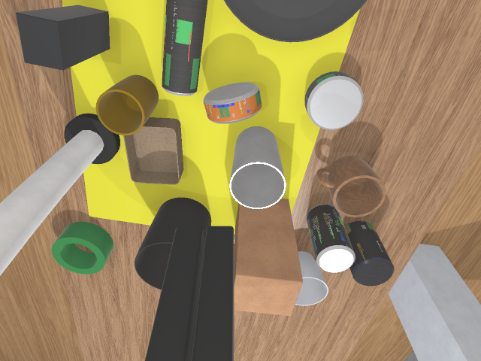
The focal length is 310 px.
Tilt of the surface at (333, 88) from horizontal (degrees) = 0
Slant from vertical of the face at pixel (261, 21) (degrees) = 68
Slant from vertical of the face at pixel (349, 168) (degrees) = 2
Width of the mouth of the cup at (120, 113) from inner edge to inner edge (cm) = 6.1
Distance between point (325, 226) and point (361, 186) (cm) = 10.4
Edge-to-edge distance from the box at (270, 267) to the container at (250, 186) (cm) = 6.7
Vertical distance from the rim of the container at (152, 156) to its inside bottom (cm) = 3.9
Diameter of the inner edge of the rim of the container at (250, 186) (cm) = 7.6
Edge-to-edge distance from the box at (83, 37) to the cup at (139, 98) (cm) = 4.3
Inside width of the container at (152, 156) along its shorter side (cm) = 8.3
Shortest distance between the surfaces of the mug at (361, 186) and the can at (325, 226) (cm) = 3.1
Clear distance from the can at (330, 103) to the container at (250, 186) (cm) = 6.7
